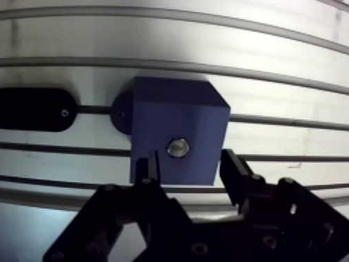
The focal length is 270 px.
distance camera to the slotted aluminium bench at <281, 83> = 28 cm
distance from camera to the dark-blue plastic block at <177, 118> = 20 cm
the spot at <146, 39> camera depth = 24 cm
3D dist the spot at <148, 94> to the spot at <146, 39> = 6 cm
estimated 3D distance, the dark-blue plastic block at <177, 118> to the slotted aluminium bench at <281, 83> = 14 cm
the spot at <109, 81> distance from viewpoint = 25 cm
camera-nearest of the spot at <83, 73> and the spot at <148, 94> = the spot at <148, 94>
